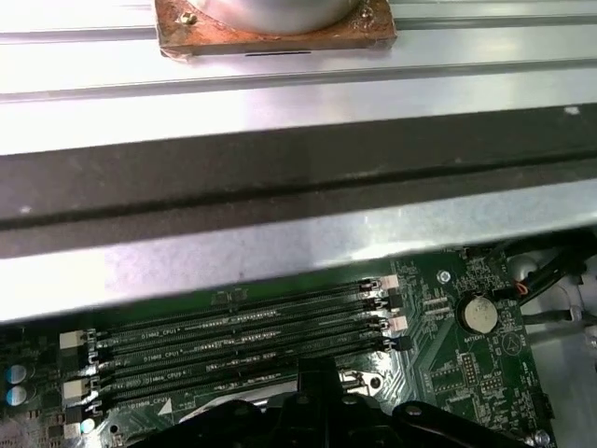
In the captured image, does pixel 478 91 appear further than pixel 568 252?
Yes

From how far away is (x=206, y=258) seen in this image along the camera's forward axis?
0.043 meters

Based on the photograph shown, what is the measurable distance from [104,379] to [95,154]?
157 millimetres

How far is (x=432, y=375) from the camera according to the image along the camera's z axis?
196mm

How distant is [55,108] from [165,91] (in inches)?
2.42

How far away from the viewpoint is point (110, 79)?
0.218 meters

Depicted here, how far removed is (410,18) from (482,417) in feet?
0.856

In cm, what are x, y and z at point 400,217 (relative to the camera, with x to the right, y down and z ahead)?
(1.4, -0.1, 4.9)

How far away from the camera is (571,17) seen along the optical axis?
286 millimetres

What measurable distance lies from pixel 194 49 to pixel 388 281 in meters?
0.179

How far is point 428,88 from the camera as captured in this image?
25.3 centimetres

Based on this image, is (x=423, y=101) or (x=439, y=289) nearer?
(x=439, y=289)

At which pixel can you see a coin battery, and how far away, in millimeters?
[478, 315], 201 millimeters

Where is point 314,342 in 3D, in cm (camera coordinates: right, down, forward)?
(0.9, 5.8, 18.8)

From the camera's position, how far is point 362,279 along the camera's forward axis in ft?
0.648

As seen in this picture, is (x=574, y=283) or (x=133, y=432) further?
(x=574, y=283)

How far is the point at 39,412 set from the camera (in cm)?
16.3

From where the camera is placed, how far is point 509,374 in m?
0.204
